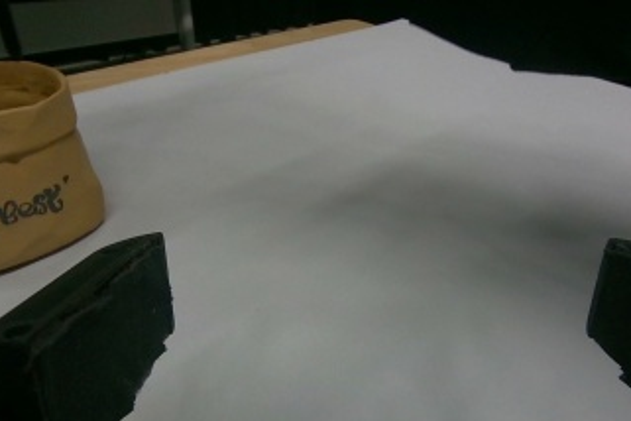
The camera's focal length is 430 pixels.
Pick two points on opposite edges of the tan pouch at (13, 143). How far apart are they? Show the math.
True size ~ 10.4 cm
Edges: (13, 63), (13, 266)
Size in pixels = 266 - 63 = 203 px
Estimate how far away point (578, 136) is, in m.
0.39
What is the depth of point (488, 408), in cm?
17.6
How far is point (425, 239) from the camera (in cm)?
25.6
